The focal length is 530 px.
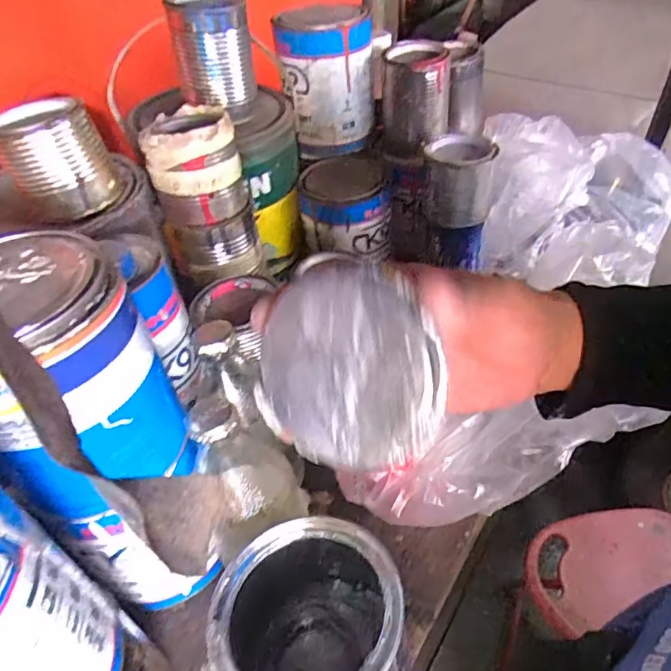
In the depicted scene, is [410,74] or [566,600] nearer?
[410,74]

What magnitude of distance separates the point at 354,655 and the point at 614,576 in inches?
25.25

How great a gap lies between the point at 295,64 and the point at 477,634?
1152 mm

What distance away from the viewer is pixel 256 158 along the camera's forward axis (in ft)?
1.749

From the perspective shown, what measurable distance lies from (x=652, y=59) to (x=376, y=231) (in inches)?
30.41

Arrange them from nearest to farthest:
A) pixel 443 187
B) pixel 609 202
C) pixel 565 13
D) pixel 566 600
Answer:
1. pixel 443 187
2. pixel 609 202
3. pixel 566 600
4. pixel 565 13

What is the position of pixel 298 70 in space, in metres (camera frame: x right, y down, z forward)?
(-0.037, -0.273, 0.560)

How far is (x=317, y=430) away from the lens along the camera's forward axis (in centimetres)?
22.6

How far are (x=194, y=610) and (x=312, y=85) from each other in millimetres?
499

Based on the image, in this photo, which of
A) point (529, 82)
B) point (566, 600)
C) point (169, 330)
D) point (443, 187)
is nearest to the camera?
point (169, 330)

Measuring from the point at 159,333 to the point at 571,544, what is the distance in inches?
29.75

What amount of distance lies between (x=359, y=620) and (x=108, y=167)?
38.5cm

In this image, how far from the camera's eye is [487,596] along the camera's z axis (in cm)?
116.6

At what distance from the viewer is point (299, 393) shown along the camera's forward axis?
0.744 feet

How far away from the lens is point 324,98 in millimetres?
572

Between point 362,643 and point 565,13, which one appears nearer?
point 362,643

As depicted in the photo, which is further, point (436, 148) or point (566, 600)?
point (566, 600)

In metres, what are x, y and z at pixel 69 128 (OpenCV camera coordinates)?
(-0.196, -0.153, 0.412)

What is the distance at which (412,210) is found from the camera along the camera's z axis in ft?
2.038

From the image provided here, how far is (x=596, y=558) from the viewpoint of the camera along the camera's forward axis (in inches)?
32.11

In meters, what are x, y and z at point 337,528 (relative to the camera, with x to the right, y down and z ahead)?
(0.002, 0.112, 0.308)

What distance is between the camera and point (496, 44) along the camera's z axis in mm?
1098

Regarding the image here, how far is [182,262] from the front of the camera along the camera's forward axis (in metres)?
0.502
